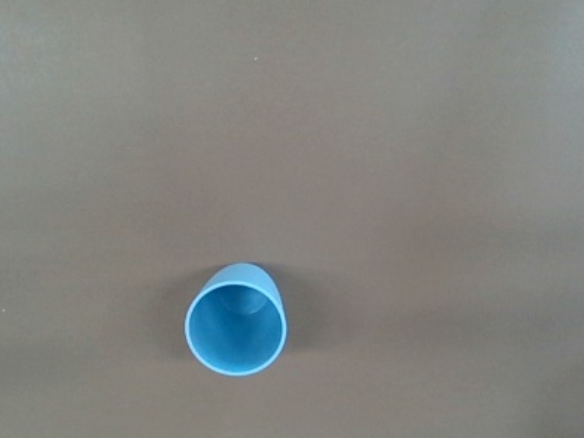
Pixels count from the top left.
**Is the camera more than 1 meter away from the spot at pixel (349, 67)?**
No.

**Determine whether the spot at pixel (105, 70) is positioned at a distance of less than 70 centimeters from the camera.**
Yes.

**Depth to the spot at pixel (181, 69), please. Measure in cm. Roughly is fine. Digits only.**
51

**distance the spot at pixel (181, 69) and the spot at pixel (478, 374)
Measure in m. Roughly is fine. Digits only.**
0.40

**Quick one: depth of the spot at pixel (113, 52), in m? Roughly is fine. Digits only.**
0.50

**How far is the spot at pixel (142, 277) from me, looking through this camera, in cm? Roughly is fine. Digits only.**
54

